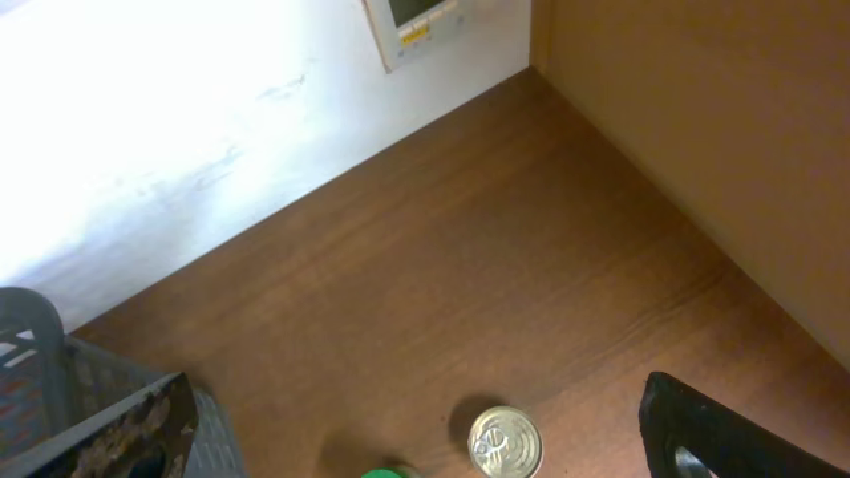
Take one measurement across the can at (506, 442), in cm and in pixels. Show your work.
Physical size ≈ 7.3 cm
Endpoints: (469, 442), (541, 442)
Size in pixels = 541 - 469 = 72 px
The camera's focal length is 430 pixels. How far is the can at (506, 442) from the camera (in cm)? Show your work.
Depth = focal length × physical size / size in pixels = 430 × 7.3 / 72 = 43.6 cm
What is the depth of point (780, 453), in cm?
6.2
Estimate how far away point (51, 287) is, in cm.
55.1
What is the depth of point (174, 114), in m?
0.457
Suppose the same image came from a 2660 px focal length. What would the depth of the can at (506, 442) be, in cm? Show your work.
Depth = focal length × physical size / size in pixels = 2660 × 7.3 / 72 = 269.7 cm
